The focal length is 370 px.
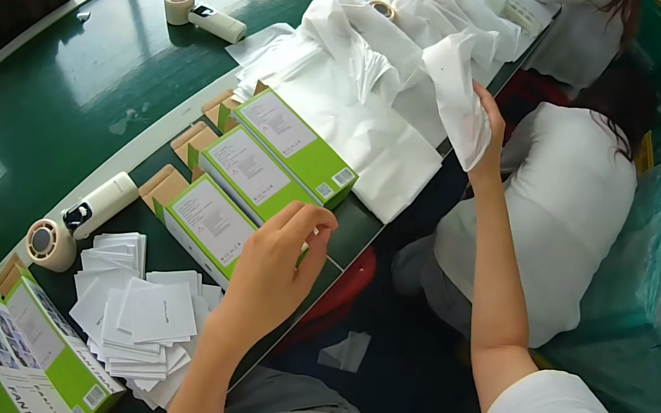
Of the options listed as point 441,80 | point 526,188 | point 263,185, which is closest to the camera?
point 263,185

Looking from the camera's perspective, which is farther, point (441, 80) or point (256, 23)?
point (256, 23)

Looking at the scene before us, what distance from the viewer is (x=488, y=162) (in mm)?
421

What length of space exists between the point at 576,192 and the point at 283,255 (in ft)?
1.785

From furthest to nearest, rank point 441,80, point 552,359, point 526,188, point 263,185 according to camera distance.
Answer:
point 552,359 > point 526,188 > point 441,80 > point 263,185

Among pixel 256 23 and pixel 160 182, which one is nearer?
pixel 160 182

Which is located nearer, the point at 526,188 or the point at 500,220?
the point at 500,220

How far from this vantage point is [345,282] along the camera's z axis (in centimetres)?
81.2

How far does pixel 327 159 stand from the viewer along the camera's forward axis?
17.51 inches

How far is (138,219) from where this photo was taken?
425 mm

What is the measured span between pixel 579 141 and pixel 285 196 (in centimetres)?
59.3

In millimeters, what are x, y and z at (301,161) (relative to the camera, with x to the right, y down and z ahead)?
(-34, -53, 436)

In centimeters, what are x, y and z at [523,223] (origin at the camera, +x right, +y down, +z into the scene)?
(32.9, 2.9, 56.9)

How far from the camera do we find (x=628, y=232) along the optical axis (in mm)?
657

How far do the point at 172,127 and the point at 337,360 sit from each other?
2.912 ft

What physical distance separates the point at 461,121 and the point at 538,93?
1015 mm

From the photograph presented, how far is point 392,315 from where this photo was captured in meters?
1.158

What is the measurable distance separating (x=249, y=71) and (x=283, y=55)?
0.063 metres

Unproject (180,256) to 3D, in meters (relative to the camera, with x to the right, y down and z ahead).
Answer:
(-0.180, 0.060, 0.417)

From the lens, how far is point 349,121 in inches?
20.74

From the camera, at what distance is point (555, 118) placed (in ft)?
2.254

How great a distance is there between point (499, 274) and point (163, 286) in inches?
15.58

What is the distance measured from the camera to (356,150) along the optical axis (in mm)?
506
